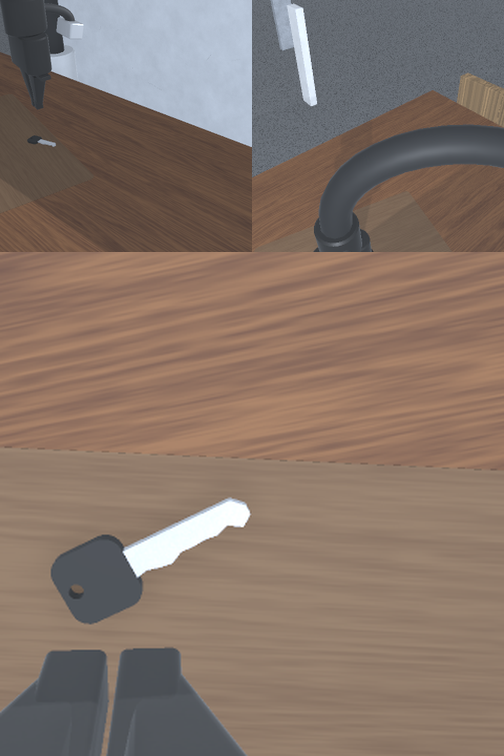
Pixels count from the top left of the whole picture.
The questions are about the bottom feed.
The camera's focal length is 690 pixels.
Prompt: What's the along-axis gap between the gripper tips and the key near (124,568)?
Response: 6.1 centimetres

